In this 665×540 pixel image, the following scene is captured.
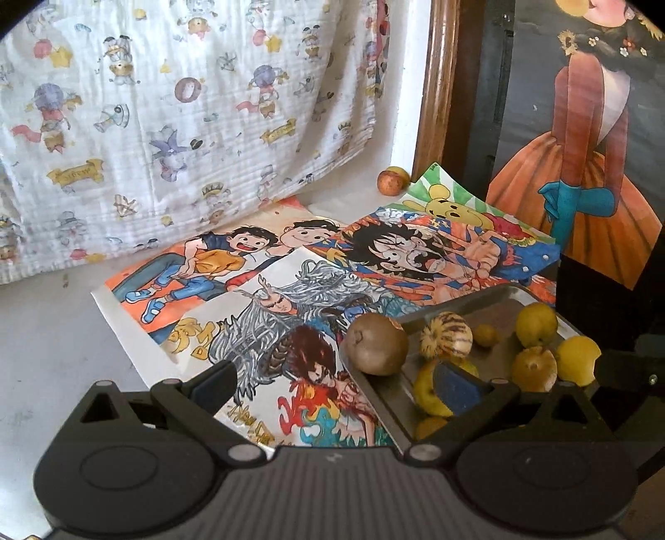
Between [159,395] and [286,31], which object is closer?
[159,395]

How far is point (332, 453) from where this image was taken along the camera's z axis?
0.194ft

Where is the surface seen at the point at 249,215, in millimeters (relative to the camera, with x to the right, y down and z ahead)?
(-150, -127, 515)

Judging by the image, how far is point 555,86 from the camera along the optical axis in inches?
22.19

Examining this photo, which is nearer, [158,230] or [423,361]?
[423,361]

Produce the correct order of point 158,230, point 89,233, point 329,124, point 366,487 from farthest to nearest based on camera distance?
point 329,124
point 158,230
point 89,233
point 366,487

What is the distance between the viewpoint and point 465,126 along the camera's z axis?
760 mm

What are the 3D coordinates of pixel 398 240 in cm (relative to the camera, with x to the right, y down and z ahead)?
(10.8, -8.3, 52.0)

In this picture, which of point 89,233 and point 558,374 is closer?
point 558,374

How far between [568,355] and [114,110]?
571 millimetres

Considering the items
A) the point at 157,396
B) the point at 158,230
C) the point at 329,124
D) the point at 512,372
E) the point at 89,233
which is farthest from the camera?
the point at 329,124

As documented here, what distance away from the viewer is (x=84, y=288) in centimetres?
31.6

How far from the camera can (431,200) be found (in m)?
0.701

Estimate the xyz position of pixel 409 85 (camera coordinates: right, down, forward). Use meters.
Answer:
(0.192, -0.529, 0.662)

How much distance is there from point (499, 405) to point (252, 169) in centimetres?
46.0

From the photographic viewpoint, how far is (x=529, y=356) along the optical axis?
0.824ft

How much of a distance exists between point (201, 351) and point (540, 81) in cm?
102.0

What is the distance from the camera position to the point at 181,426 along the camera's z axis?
6.7cm

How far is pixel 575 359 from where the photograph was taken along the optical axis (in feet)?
0.800

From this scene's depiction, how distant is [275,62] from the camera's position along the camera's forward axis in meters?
0.365

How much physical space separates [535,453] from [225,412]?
0.719 feet

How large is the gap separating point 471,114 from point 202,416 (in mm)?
1005

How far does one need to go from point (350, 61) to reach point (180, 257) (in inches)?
18.98
